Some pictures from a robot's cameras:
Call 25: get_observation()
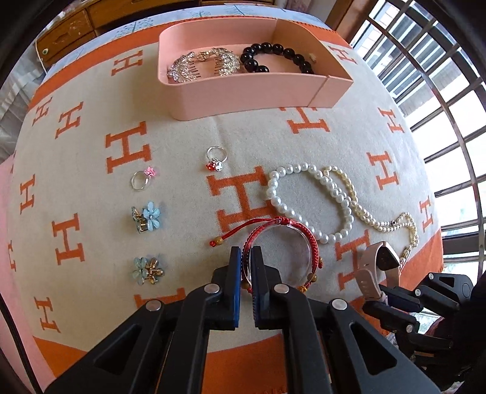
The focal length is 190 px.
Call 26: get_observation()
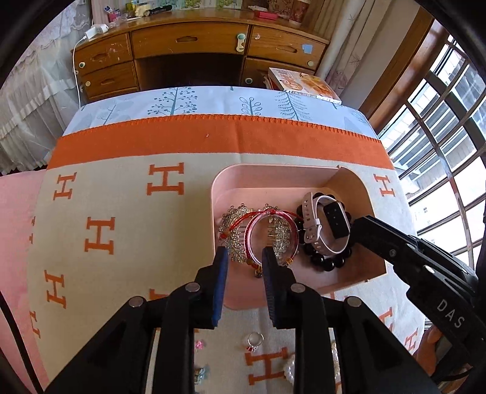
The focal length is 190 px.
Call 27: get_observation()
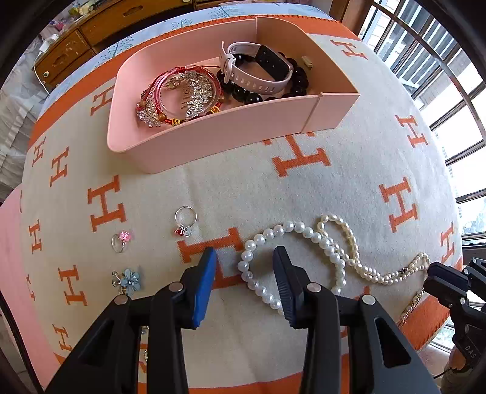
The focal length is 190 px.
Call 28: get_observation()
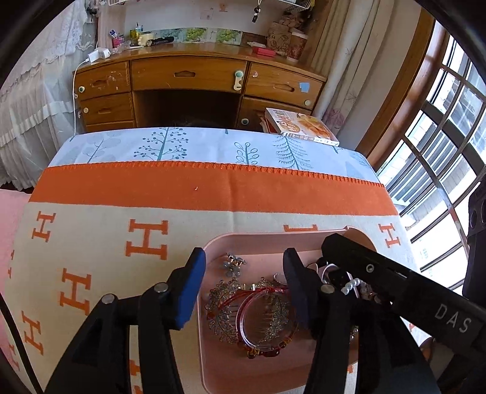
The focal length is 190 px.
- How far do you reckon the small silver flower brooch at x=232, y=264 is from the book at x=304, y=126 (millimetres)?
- Approximately 585 mm.
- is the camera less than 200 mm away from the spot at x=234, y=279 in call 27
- yes
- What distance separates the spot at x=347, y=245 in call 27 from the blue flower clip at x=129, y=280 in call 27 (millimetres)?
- approx 171 mm
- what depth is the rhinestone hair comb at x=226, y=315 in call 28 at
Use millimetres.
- 131 mm from the camera.
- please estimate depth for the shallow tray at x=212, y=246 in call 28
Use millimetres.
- Close to 141 mm.
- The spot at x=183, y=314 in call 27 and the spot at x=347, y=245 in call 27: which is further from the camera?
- My answer is the spot at x=347, y=245 in call 27.
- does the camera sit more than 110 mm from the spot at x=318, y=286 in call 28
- no
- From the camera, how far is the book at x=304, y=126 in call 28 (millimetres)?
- It's about 585 mm away.
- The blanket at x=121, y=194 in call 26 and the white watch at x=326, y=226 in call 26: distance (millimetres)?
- It comes to 251 mm.
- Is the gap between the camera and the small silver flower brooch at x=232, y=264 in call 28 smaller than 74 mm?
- no
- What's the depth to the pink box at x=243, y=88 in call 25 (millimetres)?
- Roughly 126 mm.
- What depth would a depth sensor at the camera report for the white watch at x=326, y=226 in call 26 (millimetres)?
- Depth: 209 mm.
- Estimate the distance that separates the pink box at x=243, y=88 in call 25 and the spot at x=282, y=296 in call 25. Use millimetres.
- About 144 mm.
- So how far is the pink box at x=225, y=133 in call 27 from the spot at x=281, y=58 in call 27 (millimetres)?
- Roughly 96 mm in a straight line.
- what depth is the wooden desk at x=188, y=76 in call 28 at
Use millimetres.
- That's 598 mm.
